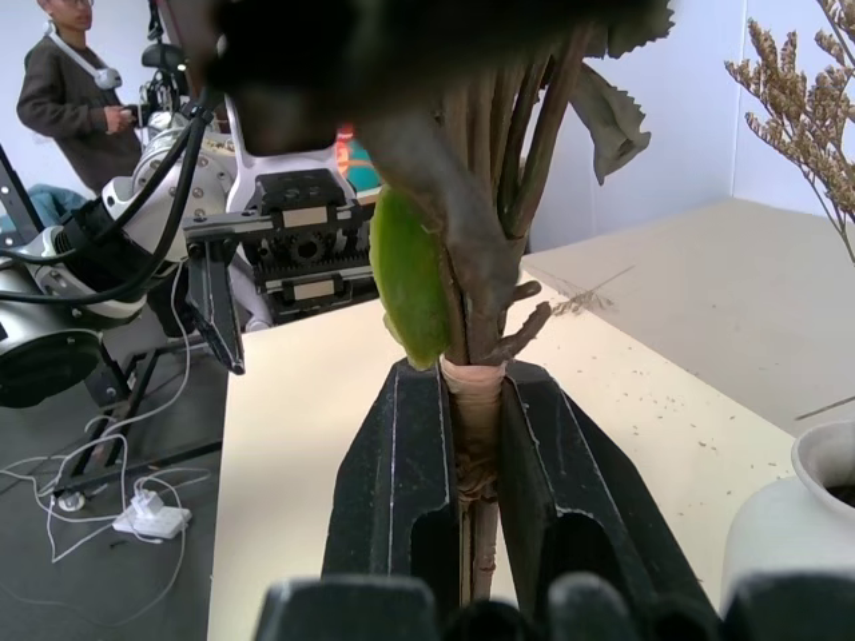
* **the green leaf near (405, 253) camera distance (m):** 0.07
